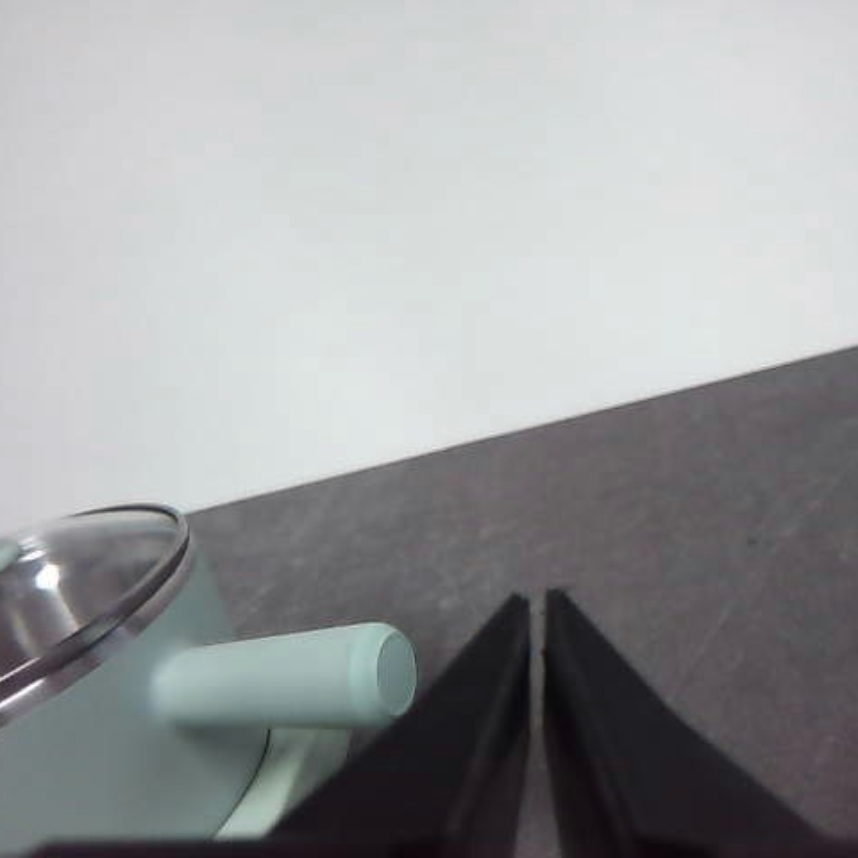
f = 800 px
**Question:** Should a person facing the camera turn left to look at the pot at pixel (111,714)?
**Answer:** no

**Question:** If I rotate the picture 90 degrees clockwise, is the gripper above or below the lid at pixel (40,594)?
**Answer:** below

